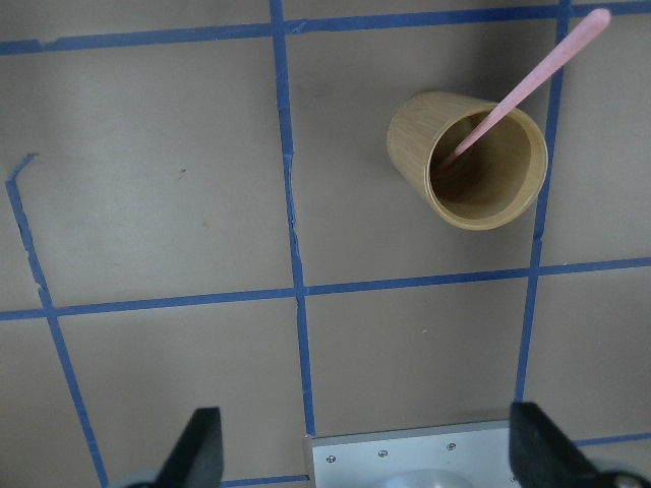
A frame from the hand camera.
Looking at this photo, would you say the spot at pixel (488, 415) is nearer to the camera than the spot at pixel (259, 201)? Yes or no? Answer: No
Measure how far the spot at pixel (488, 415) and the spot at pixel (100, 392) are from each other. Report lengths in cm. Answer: It's about 43.4 cm.
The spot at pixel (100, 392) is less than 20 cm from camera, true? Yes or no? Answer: No
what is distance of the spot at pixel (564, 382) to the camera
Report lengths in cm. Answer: Estimated at 53.6 cm.
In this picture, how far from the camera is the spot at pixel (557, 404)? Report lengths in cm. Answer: 54.7 cm, roughly.
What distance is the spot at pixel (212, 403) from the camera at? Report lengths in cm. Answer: The depth is 51.4 cm.
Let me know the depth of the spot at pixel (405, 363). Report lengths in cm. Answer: I'd estimate 51.1 cm.
